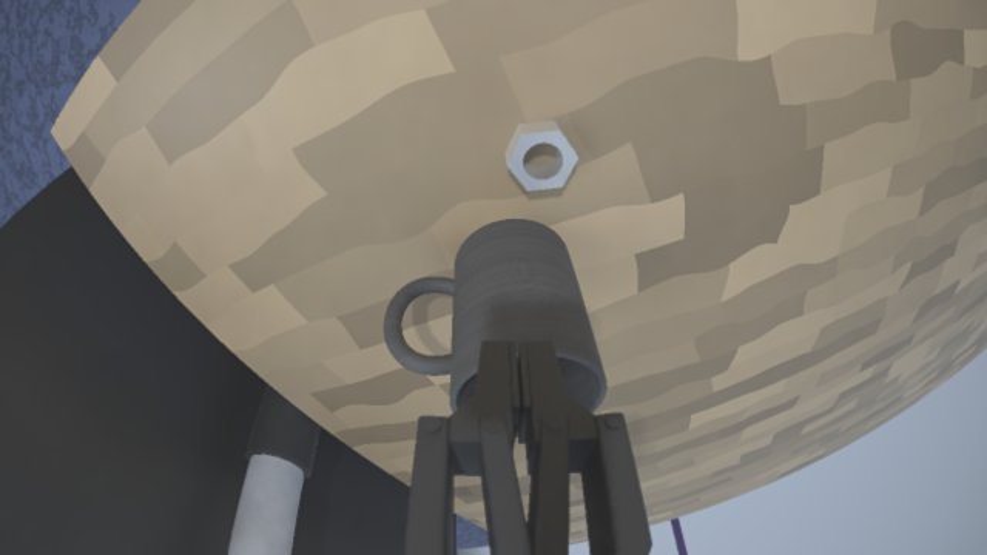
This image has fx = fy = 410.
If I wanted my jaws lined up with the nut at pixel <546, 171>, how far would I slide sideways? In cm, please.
Right: 2.3 cm

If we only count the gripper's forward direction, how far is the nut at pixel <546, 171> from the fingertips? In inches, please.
4.7 in

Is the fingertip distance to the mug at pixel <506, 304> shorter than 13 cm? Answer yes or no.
Yes

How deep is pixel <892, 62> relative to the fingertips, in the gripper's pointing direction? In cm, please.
13.3 cm

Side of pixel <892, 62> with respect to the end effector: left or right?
Right

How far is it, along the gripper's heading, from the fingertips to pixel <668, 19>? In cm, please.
12.7 cm

